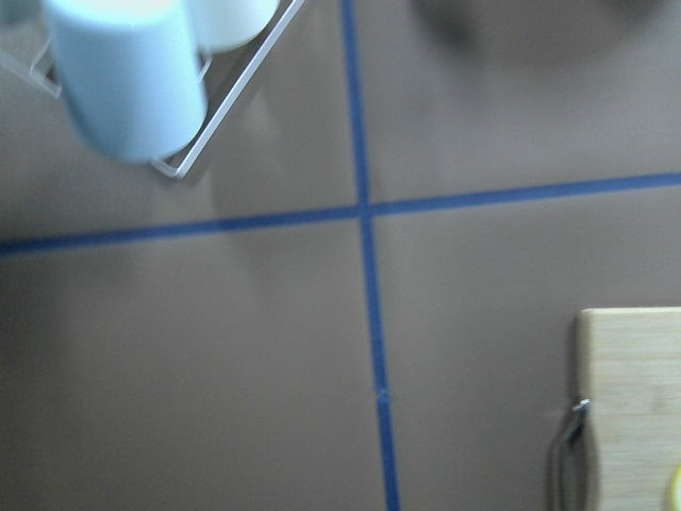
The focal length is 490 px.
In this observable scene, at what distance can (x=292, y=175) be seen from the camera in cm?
36.9

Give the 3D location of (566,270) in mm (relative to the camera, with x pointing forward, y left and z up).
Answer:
(367, -167, -9)

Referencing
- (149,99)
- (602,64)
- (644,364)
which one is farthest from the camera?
(602,64)

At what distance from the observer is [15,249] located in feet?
1.200

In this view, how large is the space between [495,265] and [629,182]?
0.119m

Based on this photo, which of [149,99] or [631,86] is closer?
[149,99]

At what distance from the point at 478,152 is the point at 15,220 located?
1.142ft

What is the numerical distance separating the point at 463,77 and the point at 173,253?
0.830 feet

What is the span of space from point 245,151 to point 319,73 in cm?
8.1

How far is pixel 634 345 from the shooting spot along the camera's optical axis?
0.350 m

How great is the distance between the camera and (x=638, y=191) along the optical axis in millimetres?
369

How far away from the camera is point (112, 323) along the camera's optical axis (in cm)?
36.4

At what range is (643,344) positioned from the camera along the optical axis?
35.0 centimetres

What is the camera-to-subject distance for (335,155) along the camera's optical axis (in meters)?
0.369

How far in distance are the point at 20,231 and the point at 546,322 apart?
39.5cm

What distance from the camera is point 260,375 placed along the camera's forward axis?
363mm

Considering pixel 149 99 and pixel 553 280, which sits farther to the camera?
pixel 553 280

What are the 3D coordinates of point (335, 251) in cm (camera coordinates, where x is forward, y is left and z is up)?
(36.7, 0.4, 0.5)

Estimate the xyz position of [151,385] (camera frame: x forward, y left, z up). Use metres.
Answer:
(0.363, 0.139, -0.093)

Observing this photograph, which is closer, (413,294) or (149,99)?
(149,99)

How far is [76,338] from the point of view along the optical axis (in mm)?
364

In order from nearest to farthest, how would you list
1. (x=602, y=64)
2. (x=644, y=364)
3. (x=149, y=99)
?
(x=149, y=99) < (x=644, y=364) < (x=602, y=64)

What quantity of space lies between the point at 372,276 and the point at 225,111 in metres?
0.165
